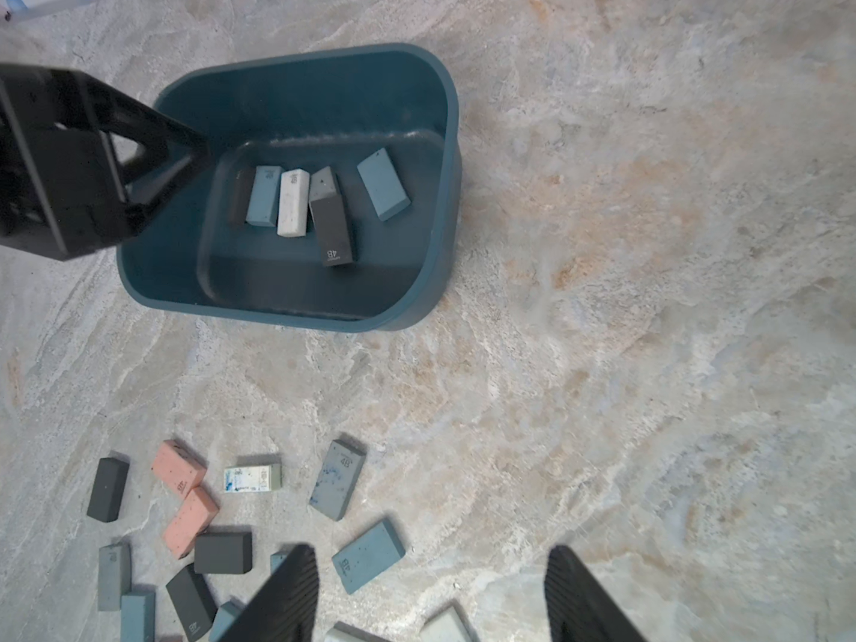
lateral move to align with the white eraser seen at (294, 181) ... left: 11 cm
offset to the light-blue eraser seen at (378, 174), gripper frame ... left: 4 cm / up: 6 cm / forward: 25 cm
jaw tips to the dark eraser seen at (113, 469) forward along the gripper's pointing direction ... 19 cm
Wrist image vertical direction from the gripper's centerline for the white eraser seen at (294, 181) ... up
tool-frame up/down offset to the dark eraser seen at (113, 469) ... down: 15 cm
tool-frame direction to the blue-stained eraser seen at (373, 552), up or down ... down
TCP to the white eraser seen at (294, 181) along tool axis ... 26 cm
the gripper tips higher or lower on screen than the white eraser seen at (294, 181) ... lower
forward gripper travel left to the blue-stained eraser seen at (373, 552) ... 11 cm
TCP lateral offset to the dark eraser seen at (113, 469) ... left: 27 cm
